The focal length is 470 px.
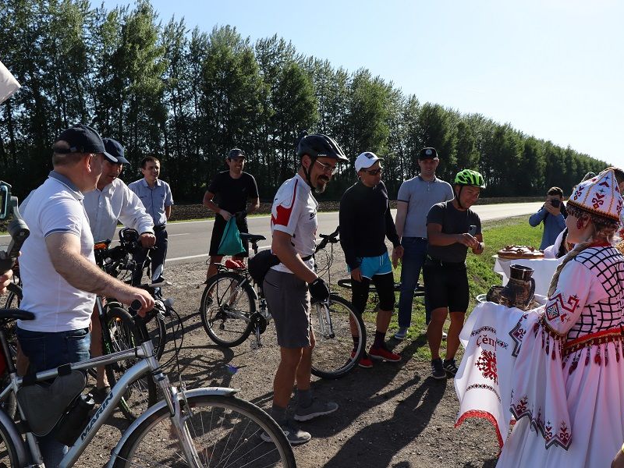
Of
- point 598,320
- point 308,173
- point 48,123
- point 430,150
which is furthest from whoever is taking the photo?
point 48,123

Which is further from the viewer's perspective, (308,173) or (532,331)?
(308,173)

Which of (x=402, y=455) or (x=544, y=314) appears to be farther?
(x=402, y=455)

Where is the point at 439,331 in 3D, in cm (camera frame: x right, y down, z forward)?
(130, 100, 482)

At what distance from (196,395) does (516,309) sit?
192cm

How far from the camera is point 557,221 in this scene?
25.3ft

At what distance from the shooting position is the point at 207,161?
137ft

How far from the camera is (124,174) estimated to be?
3340cm

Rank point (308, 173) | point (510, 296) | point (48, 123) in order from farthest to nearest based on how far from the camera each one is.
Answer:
point (48, 123), point (308, 173), point (510, 296)

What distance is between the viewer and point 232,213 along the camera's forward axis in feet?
23.1

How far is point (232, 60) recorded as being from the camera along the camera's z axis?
4297cm

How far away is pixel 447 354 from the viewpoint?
4954 millimetres

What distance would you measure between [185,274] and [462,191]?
5563mm

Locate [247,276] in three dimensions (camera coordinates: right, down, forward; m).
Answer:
(-0.75, 0.50, 5.58)

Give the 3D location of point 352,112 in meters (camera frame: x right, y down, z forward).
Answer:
(4.90, -14.49, 56.66)

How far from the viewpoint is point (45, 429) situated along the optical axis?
2513mm

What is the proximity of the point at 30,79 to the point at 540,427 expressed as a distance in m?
38.2

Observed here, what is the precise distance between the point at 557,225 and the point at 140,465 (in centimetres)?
731

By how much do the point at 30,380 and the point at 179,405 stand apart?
0.79 meters

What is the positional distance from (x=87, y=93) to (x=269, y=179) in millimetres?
17431

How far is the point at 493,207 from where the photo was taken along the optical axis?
42.8m

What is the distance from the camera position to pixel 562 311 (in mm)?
2417

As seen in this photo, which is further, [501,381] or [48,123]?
[48,123]
